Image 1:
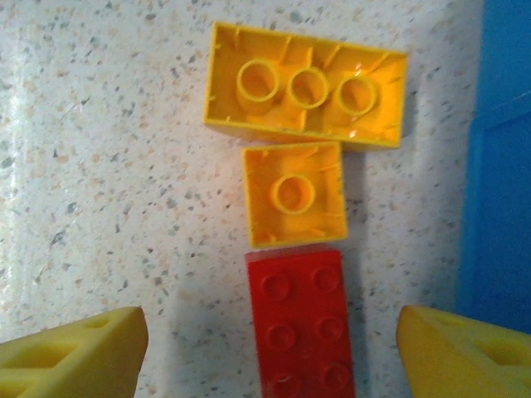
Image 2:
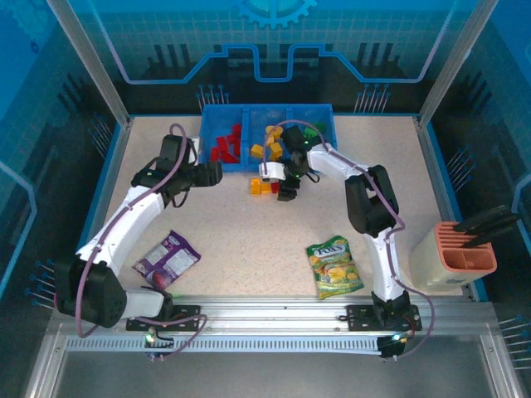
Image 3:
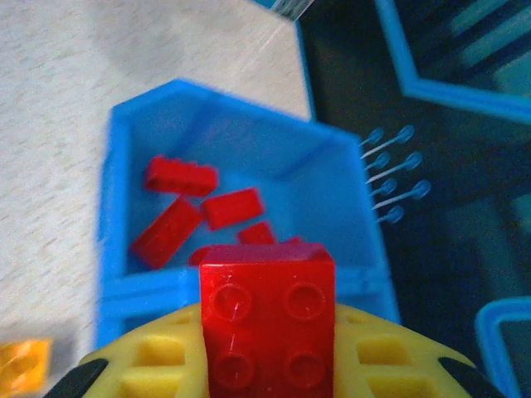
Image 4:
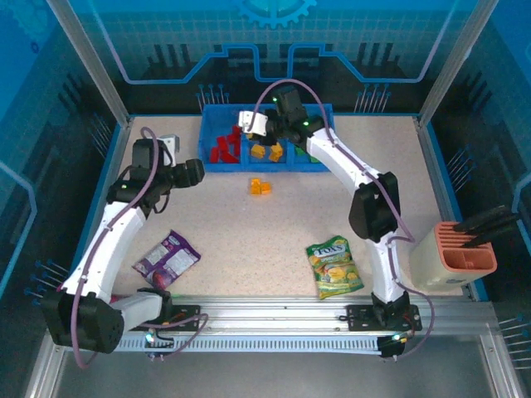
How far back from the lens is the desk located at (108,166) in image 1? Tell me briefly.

Maybe 0.117 meters.

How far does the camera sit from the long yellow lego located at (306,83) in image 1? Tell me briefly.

Maybe 0.106 meters.

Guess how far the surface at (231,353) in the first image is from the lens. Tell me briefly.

I'd say 0.123 meters.

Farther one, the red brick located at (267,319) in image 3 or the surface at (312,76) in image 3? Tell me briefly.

The surface at (312,76) in image 3 is the more distant one.

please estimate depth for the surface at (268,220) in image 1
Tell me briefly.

0.104 meters.

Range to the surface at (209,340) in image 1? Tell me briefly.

0.122 meters.

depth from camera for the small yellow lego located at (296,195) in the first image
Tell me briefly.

0.106 meters from the camera.

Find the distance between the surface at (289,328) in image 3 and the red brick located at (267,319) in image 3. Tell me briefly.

I'd say 0.006 meters.

